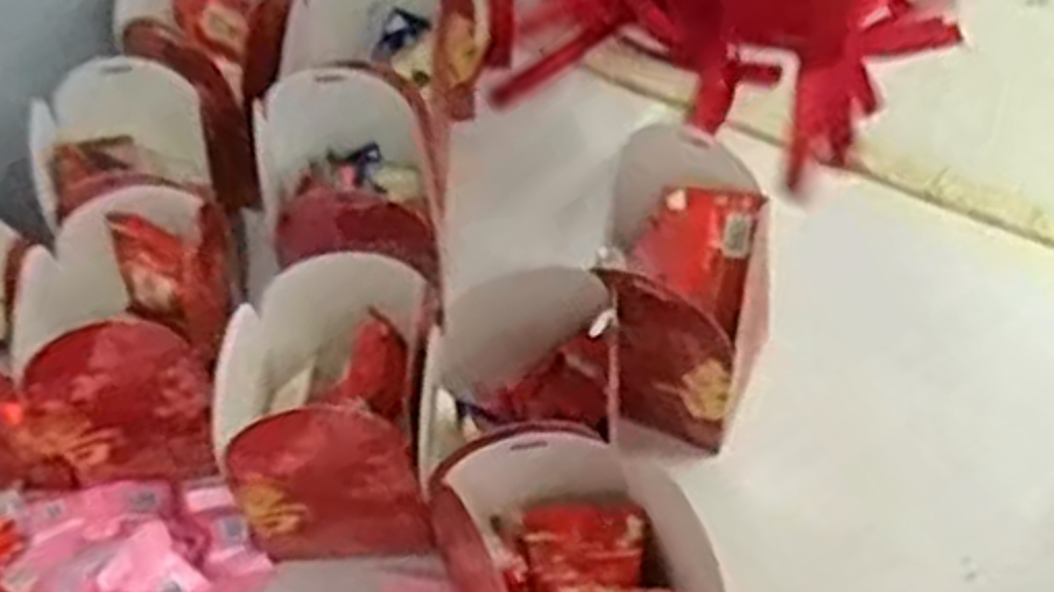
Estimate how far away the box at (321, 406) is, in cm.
59.9
